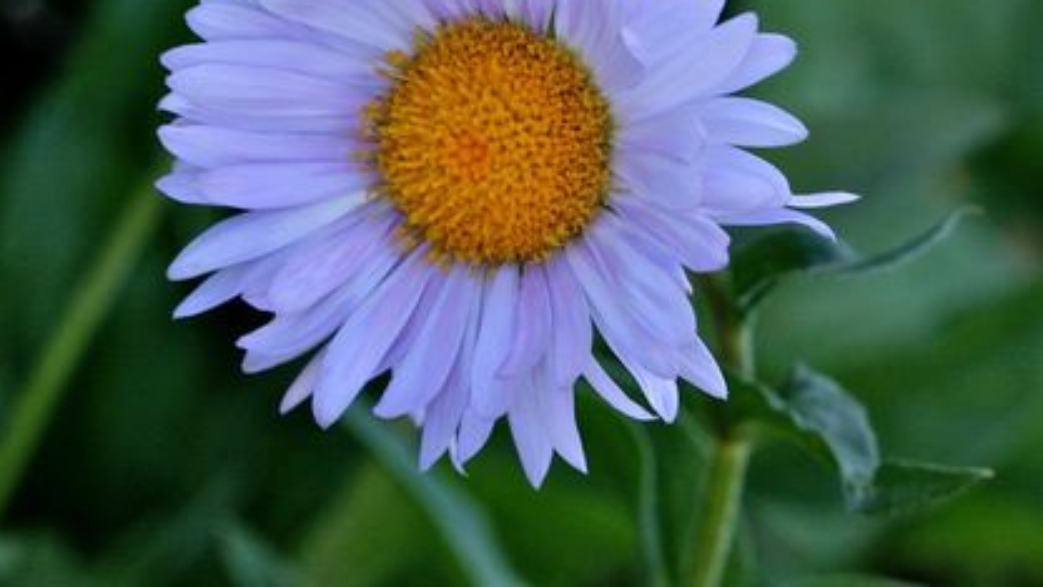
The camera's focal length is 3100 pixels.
Q1. Can you tell how far the spot at 419,357 is from the camera?
A1. roughly 9.3 inches

Q2. I'd like to know which is nearer the camera: the flower stem located at 68,344 or the green leaf located at 848,445.
A2. the green leaf

Q3. What's the depth of the spot at 853,129 in this frame?
A3. roughly 13.1 inches

Q4. hey which is further back, the spot at 53,242 or the spot at 347,166
A4. the spot at 53,242

Q5. How much distance lies between the flower stem located at 68,344 and the green leaf located at 848,445, point to point?
A5. roughly 3.9 inches

